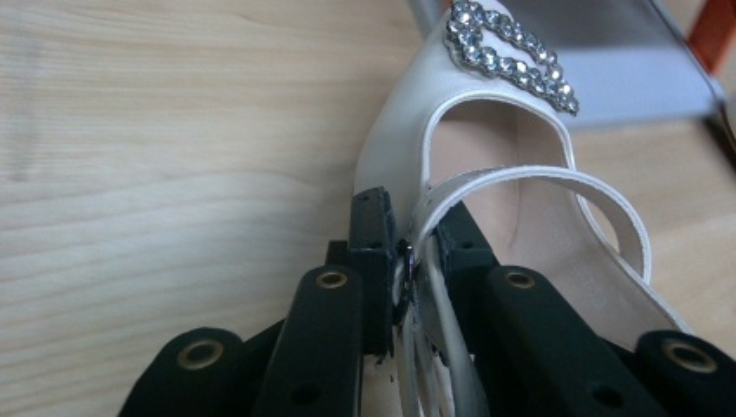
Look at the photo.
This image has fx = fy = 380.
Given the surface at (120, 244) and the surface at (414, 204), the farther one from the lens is the surface at (120, 244).
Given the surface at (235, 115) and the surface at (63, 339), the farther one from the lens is the surface at (235, 115).
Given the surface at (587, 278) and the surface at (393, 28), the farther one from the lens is the surface at (393, 28).
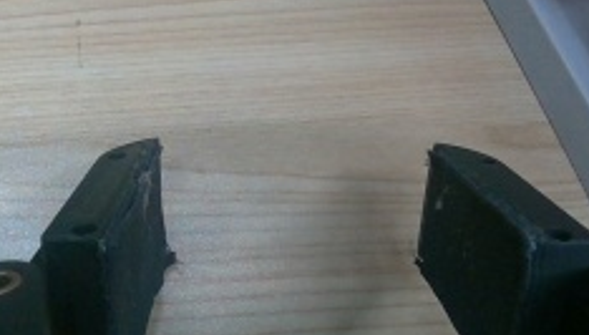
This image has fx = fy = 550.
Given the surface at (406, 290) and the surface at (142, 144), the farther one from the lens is the surface at (406, 290).
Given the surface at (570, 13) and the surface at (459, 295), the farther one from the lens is the surface at (570, 13).
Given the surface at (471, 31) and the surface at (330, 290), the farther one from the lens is the surface at (471, 31).
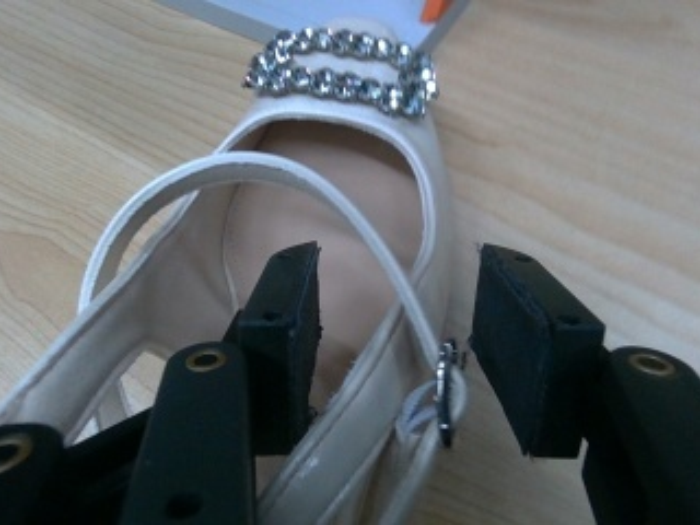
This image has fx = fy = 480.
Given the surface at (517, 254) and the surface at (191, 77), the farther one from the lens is the surface at (191, 77).
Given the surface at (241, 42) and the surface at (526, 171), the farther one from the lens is the surface at (241, 42).
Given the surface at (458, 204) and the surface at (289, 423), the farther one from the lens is the surface at (458, 204).
